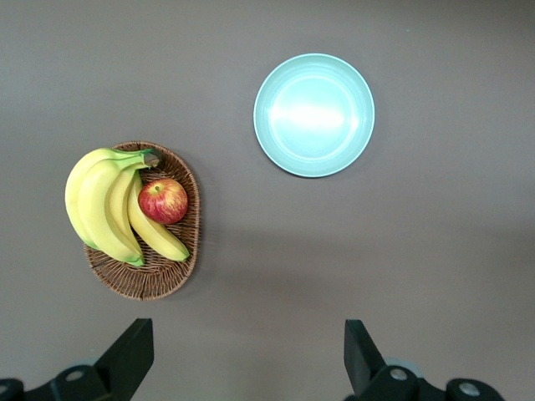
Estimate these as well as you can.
Query: How far must the fingertips go to be at the pale mint-green plate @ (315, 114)?
Result: ~44.8 cm
Query: gap between jaw tips and the red-yellow apple?
Result: ~38.7 cm
Query: If we only count the gripper's forward direction, how far is the brown wicker basket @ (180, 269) from the fingertips?
Result: ~40.8 cm
Query: Can you confirm the brown wicker basket lies to the right of the end effector?
Result: No
